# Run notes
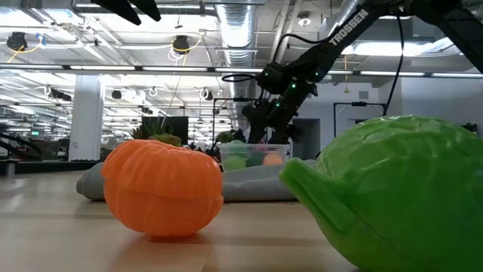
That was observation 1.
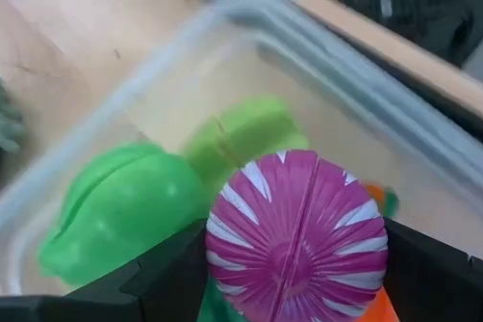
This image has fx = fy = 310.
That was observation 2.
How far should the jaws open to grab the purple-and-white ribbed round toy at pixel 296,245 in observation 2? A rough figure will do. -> 2 in
